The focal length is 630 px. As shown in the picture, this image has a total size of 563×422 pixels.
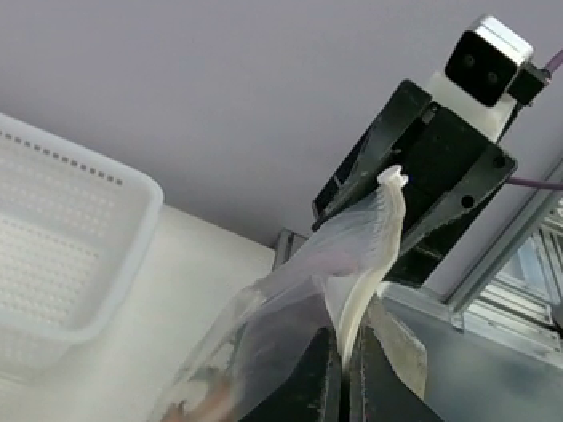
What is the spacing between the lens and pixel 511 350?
936mm

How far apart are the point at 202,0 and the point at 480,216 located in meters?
0.47

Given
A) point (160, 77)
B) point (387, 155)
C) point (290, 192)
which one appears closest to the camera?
point (387, 155)

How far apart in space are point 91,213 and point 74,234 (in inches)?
1.29

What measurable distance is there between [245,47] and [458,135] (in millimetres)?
463

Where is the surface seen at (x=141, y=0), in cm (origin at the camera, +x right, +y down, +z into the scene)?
(-16.4, -24.8, 77.9)

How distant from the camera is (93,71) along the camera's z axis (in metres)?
0.83

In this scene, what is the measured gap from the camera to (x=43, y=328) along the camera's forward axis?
1.749 feet

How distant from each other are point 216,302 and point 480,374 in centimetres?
39.5

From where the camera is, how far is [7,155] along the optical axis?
732 millimetres

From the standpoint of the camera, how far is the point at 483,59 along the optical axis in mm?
375

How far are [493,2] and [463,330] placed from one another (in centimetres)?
47.2

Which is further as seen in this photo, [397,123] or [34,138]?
[34,138]

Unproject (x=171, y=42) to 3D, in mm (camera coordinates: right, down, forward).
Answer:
(-132, -205, 800)

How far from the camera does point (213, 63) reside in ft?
2.65

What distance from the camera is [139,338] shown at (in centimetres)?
69.3

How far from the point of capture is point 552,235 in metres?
1.28

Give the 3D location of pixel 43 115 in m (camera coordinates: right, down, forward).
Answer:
(-0.316, -0.126, 0.881)

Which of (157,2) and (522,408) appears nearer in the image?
(157,2)

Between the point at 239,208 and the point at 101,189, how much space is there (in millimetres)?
229

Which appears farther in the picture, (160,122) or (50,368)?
(160,122)

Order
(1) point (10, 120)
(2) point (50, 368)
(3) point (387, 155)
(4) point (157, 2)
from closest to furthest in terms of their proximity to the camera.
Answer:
(3) point (387, 155) → (2) point (50, 368) → (1) point (10, 120) → (4) point (157, 2)

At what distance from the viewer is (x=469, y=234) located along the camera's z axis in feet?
2.95
